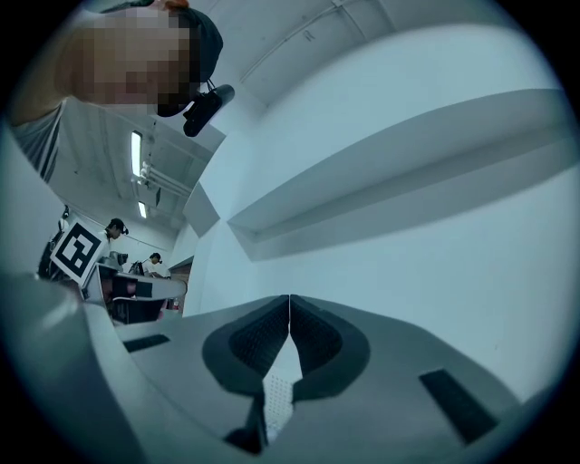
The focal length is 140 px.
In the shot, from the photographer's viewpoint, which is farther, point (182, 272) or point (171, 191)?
point (171, 191)

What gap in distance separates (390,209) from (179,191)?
3303 millimetres

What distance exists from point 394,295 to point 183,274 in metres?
2.596

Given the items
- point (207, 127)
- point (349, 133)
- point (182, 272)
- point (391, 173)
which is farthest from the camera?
point (182, 272)

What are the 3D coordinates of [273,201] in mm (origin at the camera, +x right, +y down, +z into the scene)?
(-55, -95, 438)

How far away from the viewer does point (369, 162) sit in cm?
27.9

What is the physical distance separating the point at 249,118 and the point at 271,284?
4.592ft

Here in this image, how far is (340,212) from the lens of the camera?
0.387 meters

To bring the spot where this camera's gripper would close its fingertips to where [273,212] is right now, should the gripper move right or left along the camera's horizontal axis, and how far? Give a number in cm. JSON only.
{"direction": "left", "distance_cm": 5.5}

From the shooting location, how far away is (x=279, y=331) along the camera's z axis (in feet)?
0.294

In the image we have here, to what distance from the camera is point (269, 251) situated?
545mm

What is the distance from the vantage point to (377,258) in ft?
0.910

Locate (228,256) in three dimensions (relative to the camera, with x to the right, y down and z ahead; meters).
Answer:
(-0.256, 0.109, 0.541)

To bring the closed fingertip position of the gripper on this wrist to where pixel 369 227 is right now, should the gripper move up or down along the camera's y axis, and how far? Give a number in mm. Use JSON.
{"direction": "up", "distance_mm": 60}

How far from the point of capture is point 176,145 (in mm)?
1648

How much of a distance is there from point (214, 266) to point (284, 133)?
0.625 meters

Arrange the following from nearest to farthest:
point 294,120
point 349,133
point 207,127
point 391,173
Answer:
1. point 349,133
2. point 391,173
3. point 294,120
4. point 207,127

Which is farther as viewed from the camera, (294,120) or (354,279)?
(294,120)

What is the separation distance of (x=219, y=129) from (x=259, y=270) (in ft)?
3.178

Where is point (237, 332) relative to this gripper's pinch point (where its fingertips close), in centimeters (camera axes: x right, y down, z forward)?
(-2.0, 0.0, -4.7)

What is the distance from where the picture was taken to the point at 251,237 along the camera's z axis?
0.649m

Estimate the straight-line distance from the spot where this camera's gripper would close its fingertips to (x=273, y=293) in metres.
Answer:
0.383

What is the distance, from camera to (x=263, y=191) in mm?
424

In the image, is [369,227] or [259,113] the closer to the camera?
[369,227]

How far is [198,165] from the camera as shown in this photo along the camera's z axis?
207.9 cm

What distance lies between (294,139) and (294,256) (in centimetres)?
40.6

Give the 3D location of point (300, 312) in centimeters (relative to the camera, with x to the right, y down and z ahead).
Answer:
(0.7, 5.8, 8.9)
